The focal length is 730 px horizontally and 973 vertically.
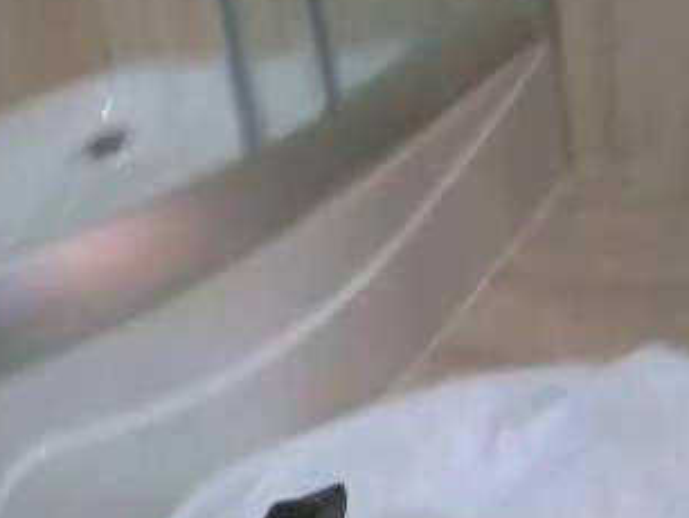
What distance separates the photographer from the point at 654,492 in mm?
391

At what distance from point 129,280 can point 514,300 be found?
37.9cm

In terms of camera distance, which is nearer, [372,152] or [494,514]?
[494,514]

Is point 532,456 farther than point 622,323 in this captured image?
No

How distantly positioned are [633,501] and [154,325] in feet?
1.134

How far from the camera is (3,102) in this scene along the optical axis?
129.5cm

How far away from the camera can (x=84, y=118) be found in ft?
4.285

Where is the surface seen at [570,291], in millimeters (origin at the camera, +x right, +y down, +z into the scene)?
(229, 24, 720)

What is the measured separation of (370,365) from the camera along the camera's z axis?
0.667m

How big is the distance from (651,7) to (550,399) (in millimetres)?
435

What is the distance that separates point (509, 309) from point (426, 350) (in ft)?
0.314

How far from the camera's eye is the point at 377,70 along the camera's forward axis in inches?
26.72

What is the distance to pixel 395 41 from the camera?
2.299 ft

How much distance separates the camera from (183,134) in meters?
1.169

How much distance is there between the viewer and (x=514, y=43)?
2.701 feet

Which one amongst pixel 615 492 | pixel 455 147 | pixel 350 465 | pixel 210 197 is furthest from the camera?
pixel 455 147

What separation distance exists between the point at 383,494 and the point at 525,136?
1.505 feet

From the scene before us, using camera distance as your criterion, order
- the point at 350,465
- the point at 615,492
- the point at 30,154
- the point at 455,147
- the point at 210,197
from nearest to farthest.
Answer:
the point at 615,492
the point at 350,465
the point at 210,197
the point at 455,147
the point at 30,154

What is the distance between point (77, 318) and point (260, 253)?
0.430 feet

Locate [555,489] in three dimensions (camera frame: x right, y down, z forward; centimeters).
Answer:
(12.3, 10.2, 41.7)

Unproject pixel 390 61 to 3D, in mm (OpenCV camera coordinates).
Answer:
(44, -139, 691)

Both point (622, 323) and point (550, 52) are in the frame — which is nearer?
point (622, 323)

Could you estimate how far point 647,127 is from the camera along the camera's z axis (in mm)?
792
